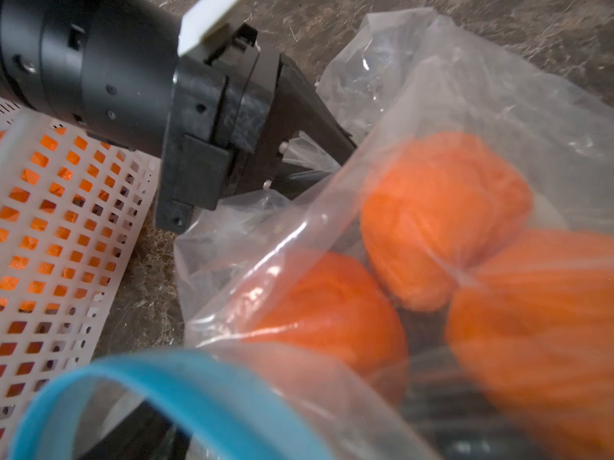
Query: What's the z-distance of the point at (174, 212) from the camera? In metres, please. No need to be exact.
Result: 0.10
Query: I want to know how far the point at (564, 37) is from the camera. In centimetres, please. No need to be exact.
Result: 15
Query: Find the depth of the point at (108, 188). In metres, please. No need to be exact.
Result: 0.19
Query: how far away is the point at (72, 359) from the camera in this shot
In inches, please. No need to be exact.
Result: 7
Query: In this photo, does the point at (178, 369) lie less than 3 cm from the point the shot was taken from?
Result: No
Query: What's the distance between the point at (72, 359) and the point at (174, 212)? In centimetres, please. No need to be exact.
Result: 16
